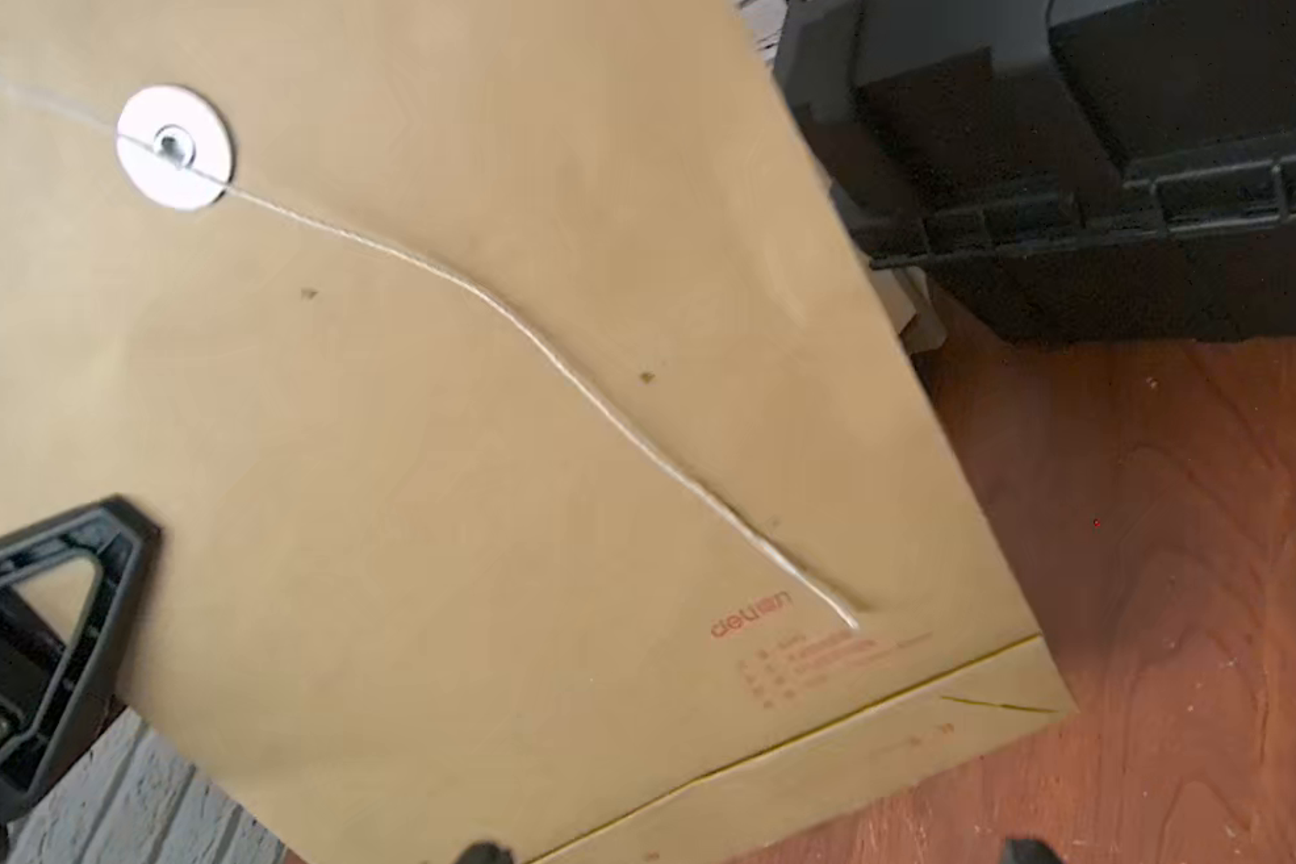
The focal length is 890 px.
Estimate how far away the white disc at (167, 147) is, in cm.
18.9
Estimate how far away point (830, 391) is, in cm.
21.0
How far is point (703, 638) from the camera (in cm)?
24.4
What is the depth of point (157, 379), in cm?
20.9
